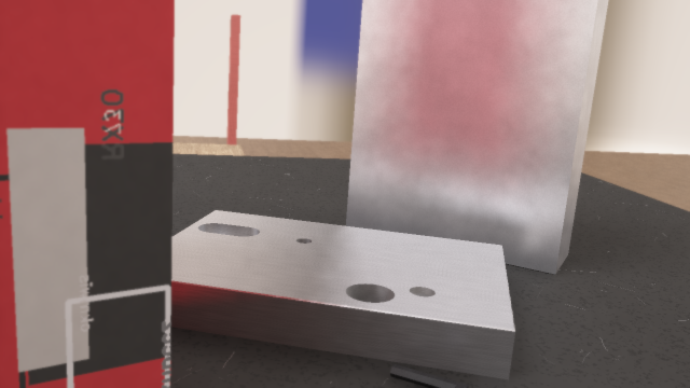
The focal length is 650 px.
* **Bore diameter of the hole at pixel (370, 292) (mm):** 23 mm
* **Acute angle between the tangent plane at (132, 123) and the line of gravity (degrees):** 0°
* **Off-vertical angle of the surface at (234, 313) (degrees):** 0°
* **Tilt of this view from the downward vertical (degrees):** 77°
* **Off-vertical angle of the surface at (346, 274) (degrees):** 90°
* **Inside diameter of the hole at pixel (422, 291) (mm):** 12 mm
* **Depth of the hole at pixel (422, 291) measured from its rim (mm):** 3 mm
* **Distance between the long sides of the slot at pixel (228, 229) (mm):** 20 mm
